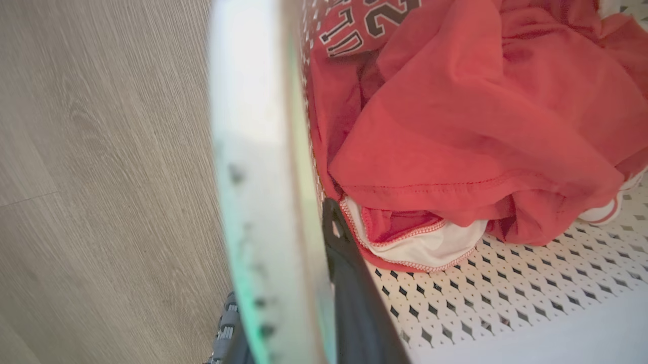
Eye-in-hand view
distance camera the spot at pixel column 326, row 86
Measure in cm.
14.5 cm
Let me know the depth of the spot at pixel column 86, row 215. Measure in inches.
13.0 in
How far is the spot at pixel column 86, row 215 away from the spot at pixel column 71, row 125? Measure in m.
0.123 m
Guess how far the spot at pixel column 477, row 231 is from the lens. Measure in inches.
7.0 in
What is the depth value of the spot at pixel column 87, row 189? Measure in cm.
32.2 cm
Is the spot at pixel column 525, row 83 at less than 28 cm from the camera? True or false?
true
